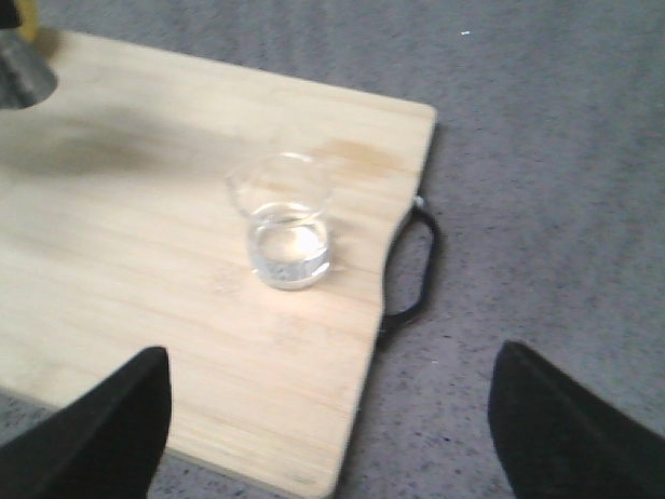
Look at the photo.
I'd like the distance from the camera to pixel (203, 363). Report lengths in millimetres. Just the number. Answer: 257
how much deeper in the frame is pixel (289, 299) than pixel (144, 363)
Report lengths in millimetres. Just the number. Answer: 177
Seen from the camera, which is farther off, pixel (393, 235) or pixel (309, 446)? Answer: pixel (393, 235)
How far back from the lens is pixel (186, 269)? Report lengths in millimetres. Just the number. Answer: 292
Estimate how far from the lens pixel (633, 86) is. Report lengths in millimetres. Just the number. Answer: 422
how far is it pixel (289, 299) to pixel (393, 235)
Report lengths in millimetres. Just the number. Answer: 75
